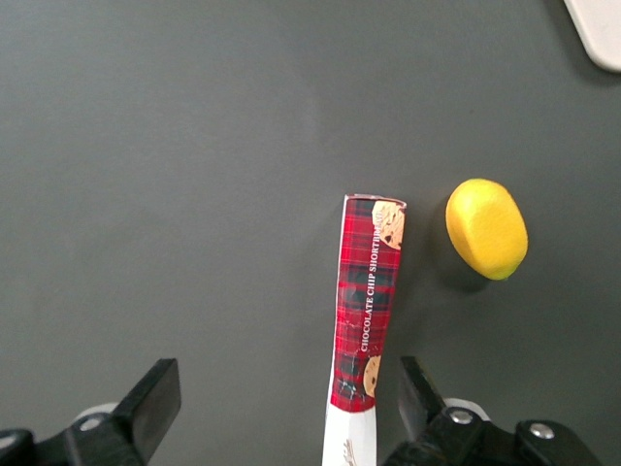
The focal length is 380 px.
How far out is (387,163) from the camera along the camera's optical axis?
321mm

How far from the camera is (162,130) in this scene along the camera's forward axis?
0.323 m

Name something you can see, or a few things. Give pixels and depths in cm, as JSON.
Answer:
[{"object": "red cookie box", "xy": [366, 316], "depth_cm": 23.9}, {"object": "lemon", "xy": [486, 228], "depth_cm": 27.9}]

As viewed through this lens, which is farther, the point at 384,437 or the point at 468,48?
the point at 384,437

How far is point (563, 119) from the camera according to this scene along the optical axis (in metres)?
0.312

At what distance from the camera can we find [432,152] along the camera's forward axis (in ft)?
1.045

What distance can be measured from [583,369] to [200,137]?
39.5 centimetres

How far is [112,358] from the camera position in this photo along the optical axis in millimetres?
347

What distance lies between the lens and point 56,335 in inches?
13.64

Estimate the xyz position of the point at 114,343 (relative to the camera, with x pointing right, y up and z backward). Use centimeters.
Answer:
(-18.4, -9.7, -34.6)

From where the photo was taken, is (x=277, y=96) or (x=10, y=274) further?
(x=10, y=274)

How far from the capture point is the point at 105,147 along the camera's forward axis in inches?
12.84

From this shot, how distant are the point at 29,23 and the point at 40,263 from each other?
8.06 inches

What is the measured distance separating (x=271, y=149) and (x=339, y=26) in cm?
11.5

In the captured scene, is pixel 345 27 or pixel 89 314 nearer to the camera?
pixel 345 27

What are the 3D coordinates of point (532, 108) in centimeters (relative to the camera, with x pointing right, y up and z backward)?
(18.2, 10.8, -31.2)

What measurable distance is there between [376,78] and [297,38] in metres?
0.074

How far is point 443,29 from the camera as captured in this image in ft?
1.009
